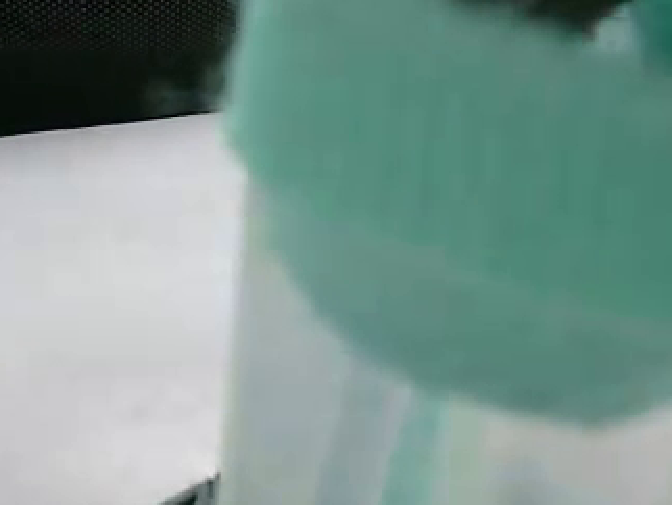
Operator: Distance of point (174, 464) from the lens (m)?
Robot: Roughly 0.27 m
Operator: Does point (51, 289) fall at a range of less than 0.2 m from the camera?
Robot: No
Operator: Which one's nearer, point (17, 426) or point (17, 201)?
Robot: Point (17, 426)
